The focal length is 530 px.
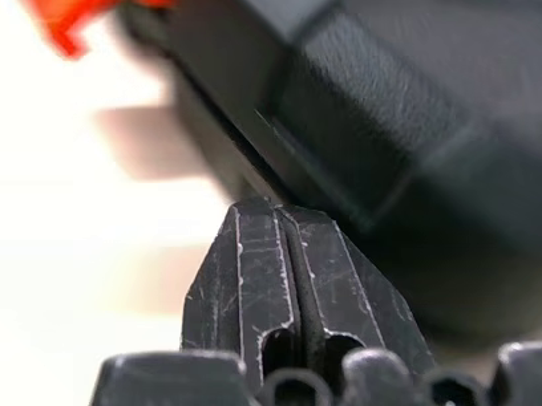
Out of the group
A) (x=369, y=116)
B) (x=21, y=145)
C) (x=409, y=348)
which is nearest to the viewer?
(x=409, y=348)

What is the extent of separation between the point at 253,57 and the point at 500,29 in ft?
0.16

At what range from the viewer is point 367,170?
0.09 meters

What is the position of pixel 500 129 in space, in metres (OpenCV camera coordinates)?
(0.037, -0.012, 0.087)

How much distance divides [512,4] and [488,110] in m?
0.04

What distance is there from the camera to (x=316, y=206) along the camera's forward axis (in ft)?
0.32

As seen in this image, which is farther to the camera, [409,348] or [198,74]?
[198,74]

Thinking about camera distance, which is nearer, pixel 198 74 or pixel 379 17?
pixel 379 17

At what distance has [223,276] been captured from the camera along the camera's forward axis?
6.8 cm

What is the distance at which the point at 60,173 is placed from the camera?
14.0 centimetres

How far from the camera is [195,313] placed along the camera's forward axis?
6.4 cm

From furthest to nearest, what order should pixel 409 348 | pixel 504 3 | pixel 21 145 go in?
pixel 21 145
pixel 504 3
pixel 409 348

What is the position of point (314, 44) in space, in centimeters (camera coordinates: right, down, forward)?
(0.7, -2.7, 8.9)

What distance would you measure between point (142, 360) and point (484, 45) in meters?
0.08

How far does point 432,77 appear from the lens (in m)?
0.09

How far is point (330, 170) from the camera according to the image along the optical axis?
9.3cm

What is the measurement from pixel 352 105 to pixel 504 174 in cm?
2.6

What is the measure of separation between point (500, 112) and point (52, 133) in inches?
4.59

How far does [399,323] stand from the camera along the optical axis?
0.07 metres

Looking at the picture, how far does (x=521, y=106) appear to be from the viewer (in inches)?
3.61

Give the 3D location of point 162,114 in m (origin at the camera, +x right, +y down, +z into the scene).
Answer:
(-0.033, -0.027, 0.158)

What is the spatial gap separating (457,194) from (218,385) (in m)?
0.05

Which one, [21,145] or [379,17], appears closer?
[379,17]
